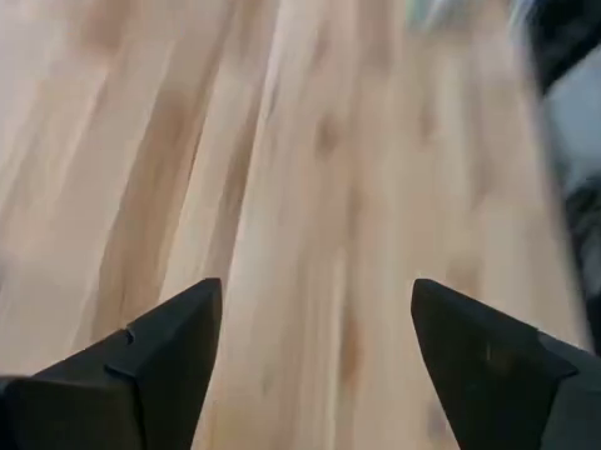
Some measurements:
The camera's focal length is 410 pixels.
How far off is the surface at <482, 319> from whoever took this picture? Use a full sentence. The camera is separated from the surface at <482, 319> by 81 mm.
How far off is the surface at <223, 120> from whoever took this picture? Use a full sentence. The camera is separated from the surface at <223, 120> by 355 mm.
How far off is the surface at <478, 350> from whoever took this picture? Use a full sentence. The camera is separated from the surface at <478, 350> by 79 mm.
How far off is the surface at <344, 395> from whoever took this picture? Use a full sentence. The camera is separated from the surface at <344, 395> by 287 mm.
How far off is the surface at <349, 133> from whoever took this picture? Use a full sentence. The camera is separated from the surface at <349, 133> by 392 mm.
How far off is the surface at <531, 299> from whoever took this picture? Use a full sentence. The camera is separated from the surface at <531, 299> by 372 mm.
